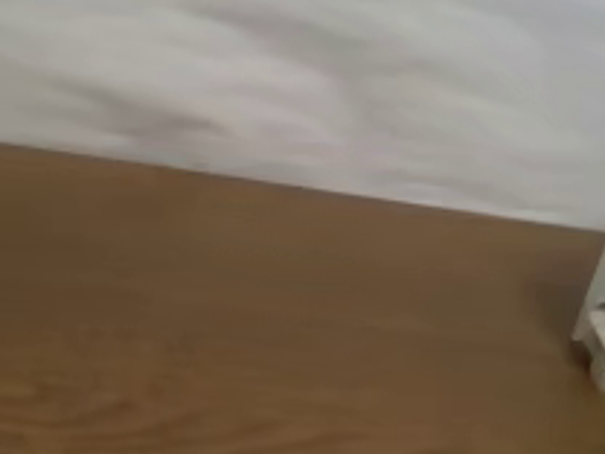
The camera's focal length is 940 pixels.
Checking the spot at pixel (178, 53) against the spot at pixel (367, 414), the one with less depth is the spot at pixel (367, 414).
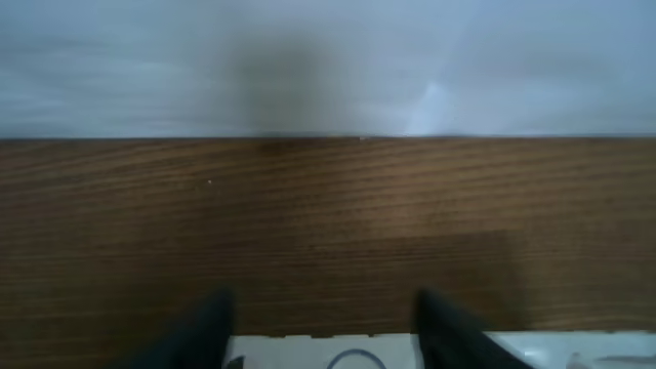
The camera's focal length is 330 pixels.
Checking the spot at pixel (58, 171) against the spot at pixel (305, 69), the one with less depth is the spot at pixel (305, 69).
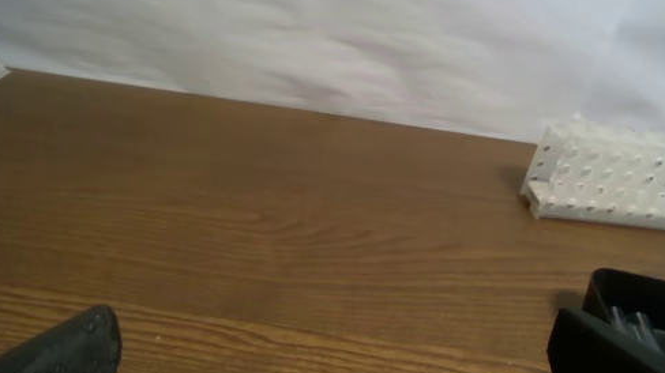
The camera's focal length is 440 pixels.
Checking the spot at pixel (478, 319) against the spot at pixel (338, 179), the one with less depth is the spot at pixel (478, 319).
